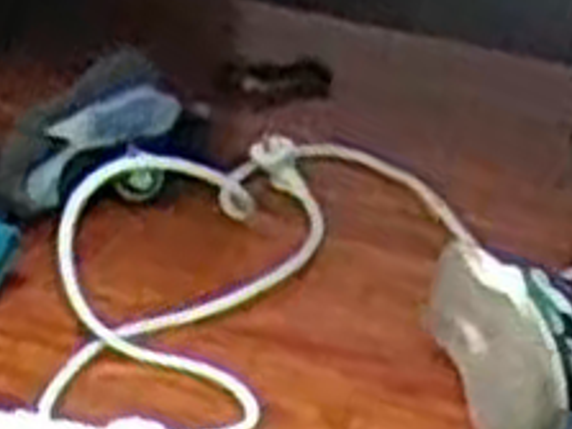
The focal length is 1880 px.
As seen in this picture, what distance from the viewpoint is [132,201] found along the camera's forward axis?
56.83 inches

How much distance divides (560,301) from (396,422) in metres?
0.164

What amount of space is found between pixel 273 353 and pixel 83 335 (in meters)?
0.145

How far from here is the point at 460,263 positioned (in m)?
1.296

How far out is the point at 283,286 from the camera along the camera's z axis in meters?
1.367

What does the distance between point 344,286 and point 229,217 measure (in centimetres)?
12.9

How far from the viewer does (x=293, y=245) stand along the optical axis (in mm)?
1448

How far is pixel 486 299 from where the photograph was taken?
1.270 meters

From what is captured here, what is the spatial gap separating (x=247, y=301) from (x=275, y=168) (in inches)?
8.49

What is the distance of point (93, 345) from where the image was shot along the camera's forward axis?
130.2 centimetres

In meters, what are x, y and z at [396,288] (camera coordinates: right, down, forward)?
(0.080, 0.054, 1.365)

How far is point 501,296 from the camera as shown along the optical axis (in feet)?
4.163

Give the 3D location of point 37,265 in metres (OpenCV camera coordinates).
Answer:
(-0.180, 0.037, 1.362)

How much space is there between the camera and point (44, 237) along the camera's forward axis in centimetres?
137.3

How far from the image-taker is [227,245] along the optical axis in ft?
4.701

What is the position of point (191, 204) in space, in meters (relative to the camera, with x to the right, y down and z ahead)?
(-0.073, -0.008, 1.451)
